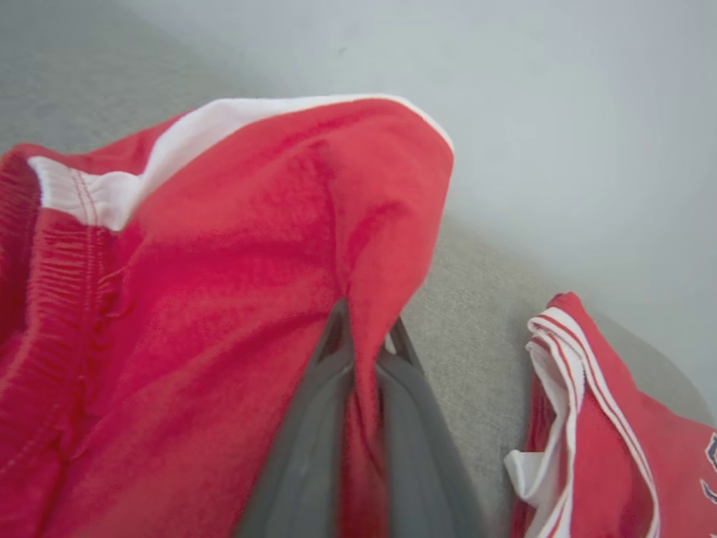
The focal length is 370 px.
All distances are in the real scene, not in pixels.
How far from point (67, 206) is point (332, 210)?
0.305ft

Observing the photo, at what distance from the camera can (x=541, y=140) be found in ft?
1.17

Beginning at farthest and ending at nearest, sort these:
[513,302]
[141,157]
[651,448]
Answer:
1. [513,302]
2. [651,448]
3. [141,157]

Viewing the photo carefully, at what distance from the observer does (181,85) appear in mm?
264

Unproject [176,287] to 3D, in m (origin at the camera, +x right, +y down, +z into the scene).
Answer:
(-0.060, 0.006, 0.123)

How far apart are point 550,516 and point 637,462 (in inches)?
2.70

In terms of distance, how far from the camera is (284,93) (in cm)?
43.2

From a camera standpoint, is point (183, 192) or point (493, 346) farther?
point (493, 346)

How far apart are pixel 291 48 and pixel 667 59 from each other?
34.0 centimetres

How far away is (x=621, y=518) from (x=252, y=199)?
217 mm

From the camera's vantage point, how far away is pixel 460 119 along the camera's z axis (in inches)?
14.75

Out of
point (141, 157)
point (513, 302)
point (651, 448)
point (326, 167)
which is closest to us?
point (326, 167)

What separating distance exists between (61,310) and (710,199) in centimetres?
48.0

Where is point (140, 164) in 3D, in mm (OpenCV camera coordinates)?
(-84, -41, 148)

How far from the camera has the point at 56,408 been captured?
0.351 ft

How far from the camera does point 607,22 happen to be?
281mm

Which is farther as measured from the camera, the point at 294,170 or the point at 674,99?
the point at 674,99

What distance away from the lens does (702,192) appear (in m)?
0.32

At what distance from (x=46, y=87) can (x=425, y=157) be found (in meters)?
0.23

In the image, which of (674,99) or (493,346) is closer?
(493,346)

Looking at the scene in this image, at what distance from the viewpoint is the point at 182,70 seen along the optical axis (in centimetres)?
27.6

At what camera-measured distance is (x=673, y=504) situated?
6.63 inches

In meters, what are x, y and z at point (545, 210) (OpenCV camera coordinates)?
(0.206, -0.065, 0.396)
